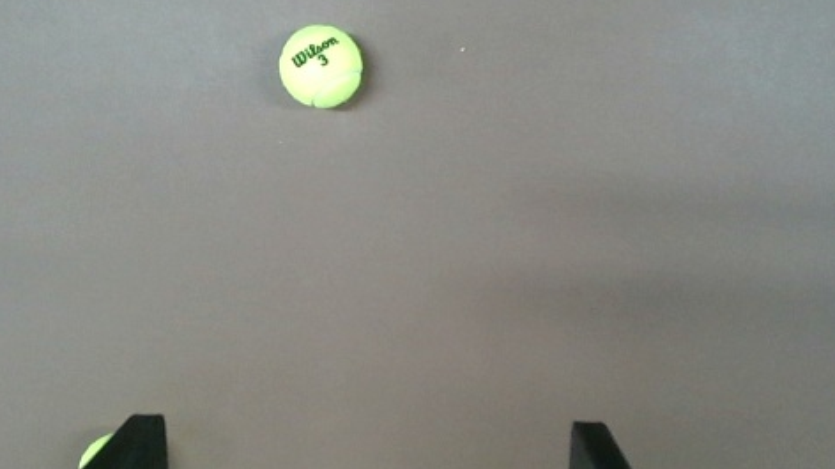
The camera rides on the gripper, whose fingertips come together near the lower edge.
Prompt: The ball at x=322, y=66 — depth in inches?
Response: 21.5 inches.

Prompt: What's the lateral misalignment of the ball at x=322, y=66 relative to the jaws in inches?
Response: Left 2.4 inches.

